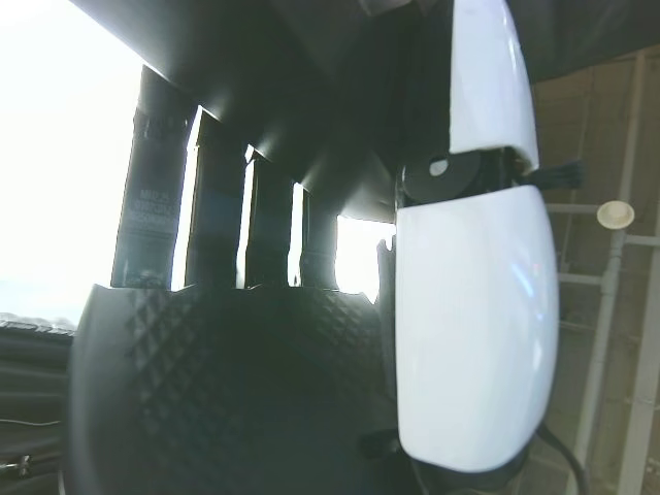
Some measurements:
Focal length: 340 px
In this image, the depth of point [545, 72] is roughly one hundred one centimetres.
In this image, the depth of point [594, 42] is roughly eighty-nine centimetres.
